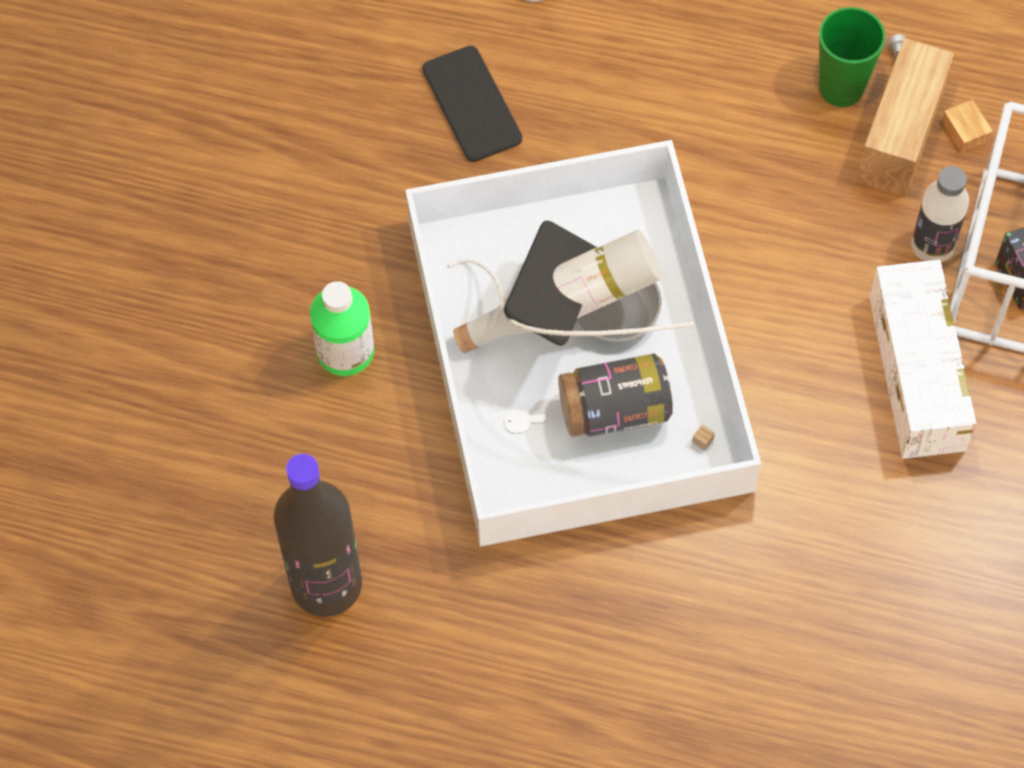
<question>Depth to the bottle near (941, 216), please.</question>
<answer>2.72 metres</answer>
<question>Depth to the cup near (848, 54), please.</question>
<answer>2.90 metres</answer>
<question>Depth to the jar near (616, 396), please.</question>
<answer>2.67 metres</answer>
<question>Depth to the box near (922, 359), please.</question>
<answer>2.68 metres</answer>
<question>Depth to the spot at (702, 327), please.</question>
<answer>2.78 metres</answer>
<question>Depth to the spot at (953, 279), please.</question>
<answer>2.81 metres</answer>
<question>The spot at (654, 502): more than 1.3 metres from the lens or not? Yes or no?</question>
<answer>Yes</answer>
